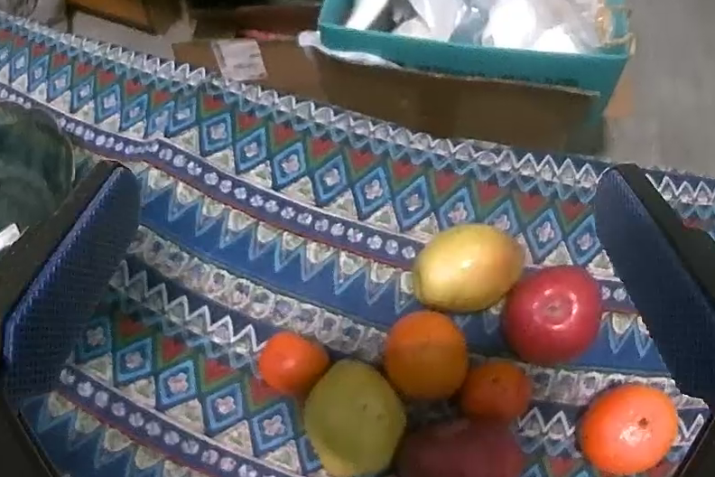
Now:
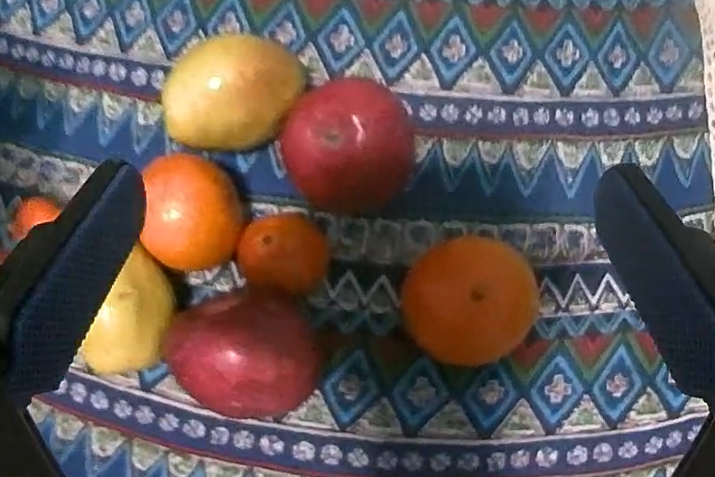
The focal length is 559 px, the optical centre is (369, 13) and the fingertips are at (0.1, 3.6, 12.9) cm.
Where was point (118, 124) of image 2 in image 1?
[352, 278]
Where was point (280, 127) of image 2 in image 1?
[505, 298]
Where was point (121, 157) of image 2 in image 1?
[354, 308]
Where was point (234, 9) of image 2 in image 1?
[463, 200]
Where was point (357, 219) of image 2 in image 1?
[546, 370]
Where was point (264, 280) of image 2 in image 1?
[487, 411]
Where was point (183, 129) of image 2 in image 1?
[439, 294]
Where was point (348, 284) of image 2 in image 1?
[534, 417]
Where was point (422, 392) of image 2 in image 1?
out of view
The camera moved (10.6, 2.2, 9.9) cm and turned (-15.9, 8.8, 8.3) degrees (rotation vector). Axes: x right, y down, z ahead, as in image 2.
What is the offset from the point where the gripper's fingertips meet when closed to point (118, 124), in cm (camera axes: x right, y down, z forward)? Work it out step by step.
Same point in image 1: (352, 278)
Lens distortion: too large to triangulate
Estimated depth ≈ 32.7 cm
Right of the camera ≈ -16.0 cm
Down from the camera ≈ 7.1 cm
Offset = (right, down, depth) - fingertips = (-16.0, 7.1, 32.7) - (0.1, 3.6, 12.9) = (-16.1, 3.5, 19.8) cm
Would the fingertips close on that exact spot? no
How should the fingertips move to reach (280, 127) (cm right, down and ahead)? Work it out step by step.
Same point in image 1: (505, 298)
Lens distortion: too large to triangulate
Estimated depth ≈ 29.8 cm
Right of the camera ≈ -4.9 cm
Down from the camera ≈ 6.3 cm
Offset = (right, down, depth) - fingertips = (-4.9, 6.3, 29.8) - (0.1, 3.6, 12.9) = (-5.0, 2.7, 16.9) cm
Would the fingertips close on that exact spot? no
